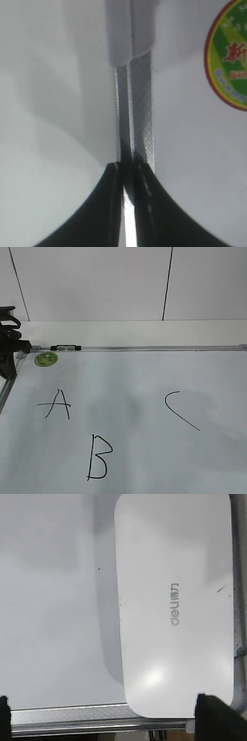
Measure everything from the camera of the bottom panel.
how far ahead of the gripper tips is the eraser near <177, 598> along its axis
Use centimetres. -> 9.9 cm
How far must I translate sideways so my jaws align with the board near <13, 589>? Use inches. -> left by 2.3 in
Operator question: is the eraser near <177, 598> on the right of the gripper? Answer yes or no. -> yes
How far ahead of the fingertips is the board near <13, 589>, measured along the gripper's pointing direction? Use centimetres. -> 15.1 cm
